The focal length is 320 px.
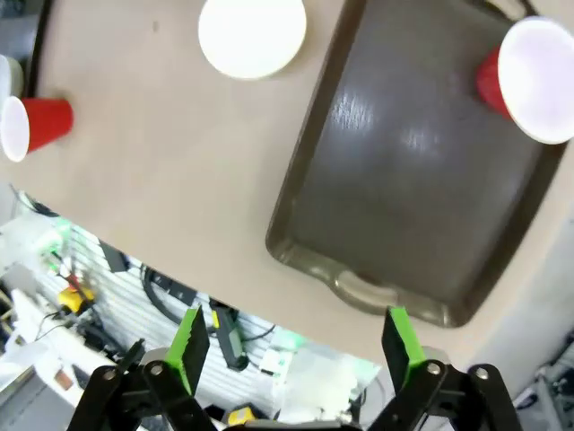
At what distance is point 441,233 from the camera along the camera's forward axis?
35.6 cm

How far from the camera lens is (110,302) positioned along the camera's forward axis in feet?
2.56

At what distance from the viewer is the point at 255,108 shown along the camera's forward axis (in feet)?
1.18

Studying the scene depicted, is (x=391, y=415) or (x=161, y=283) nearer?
(x=391, y=415)

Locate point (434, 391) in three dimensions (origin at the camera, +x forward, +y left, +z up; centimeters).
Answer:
(8.3, -4.5, -5.1)

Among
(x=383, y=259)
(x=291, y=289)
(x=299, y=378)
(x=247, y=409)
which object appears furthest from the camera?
(x=247, y=409)

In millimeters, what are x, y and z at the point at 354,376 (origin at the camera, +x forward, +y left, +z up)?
(637, -144, -331)

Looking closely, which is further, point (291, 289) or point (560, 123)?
point (291, 289)

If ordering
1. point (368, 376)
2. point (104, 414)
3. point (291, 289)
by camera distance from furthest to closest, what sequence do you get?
1. point (368, 376)
2. point (291, 289)
3. point (104, 414)

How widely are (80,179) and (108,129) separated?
11.6cm

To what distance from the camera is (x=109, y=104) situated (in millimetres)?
405

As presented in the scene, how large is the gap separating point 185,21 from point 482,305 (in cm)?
53.7

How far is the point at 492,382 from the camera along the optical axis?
3.15 inches

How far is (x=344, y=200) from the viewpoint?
37.2 cm

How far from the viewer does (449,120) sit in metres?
0.31

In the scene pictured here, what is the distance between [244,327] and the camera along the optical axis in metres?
0.68

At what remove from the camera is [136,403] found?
8.8 cm

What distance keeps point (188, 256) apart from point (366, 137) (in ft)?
0.98

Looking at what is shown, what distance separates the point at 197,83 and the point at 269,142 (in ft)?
0.39

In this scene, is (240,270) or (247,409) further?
(247,409)

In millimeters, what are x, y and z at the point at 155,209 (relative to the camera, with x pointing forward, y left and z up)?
(449, 193, 19)

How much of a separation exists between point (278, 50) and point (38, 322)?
1139 mm

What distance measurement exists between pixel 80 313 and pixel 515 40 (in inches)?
39.37
